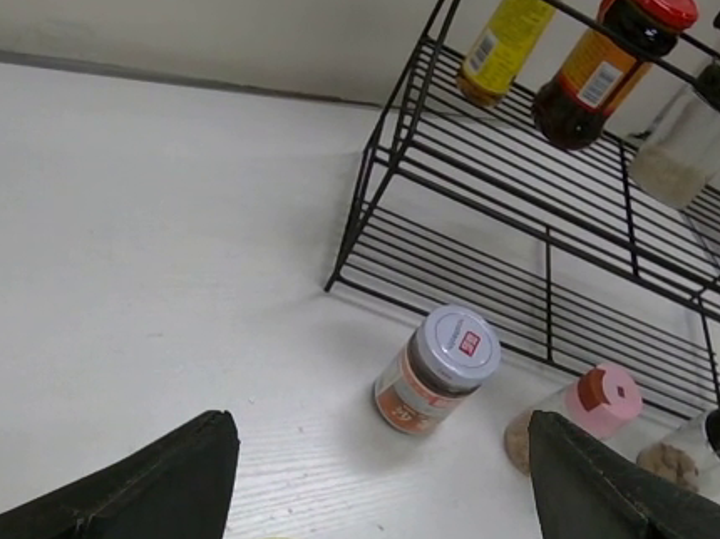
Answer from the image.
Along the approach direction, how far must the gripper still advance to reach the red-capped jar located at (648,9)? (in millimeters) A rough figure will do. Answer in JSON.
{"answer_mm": 401}

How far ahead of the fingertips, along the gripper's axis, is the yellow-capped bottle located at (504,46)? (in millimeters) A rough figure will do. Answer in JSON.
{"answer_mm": 414}

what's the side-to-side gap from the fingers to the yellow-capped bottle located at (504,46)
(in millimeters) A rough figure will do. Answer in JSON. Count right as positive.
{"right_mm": 83}

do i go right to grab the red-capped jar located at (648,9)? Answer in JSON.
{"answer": true}

